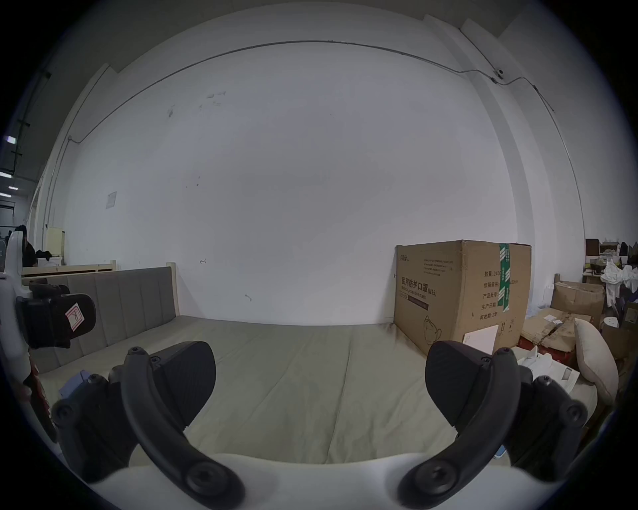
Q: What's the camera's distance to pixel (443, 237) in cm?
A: 111 cm
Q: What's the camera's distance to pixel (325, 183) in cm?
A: 112 cm
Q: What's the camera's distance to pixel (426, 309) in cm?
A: 74 cm
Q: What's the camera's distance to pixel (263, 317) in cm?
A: 111 cm
